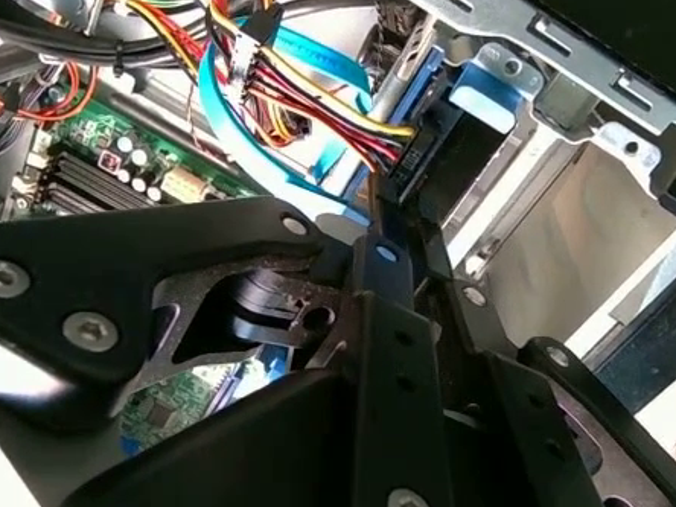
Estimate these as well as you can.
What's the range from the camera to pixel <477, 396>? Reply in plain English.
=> The estimated depth of pixel <477, 396> from the camera is 9.8 cm.
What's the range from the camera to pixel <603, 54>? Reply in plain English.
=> The estimated depth of pixel <603, 54> from the camera is 12.7 cm.
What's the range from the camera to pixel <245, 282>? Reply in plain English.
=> The estimated depth of pixel <245, 282> from the camera is 10.9 cm.
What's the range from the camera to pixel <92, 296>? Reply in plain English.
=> The estimated depth of pixel <92, 296> from the camera is 7.9 cm.
